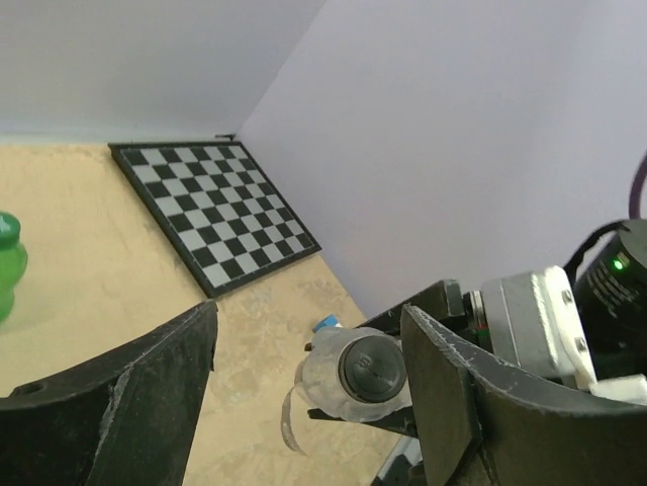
(1) If the green bottle located at <12, 250> and the black cap located at <371, 363> swapped places, which one would move leftward in the picture, the green bottle located at <12, 250> or the black cap located at <371, 363>?
Solution: The black cap
(2) Wedging a spacer between the black cap located at <371, 363> and the green bottle located at <12, 250>, should it be placed just right or left of the black cap located at <371, 363> in the image?
Solution: Left
(3) Want the green cap located at <10, 225> closer to the image centre? Push it from which side, left or right?
Solution: Left
(4) Suppose a person claims the black cap located at <371, 363> is closer to the lens than the green bottle located at <12, 250>. Is that person wrong or right?
Solution: Right
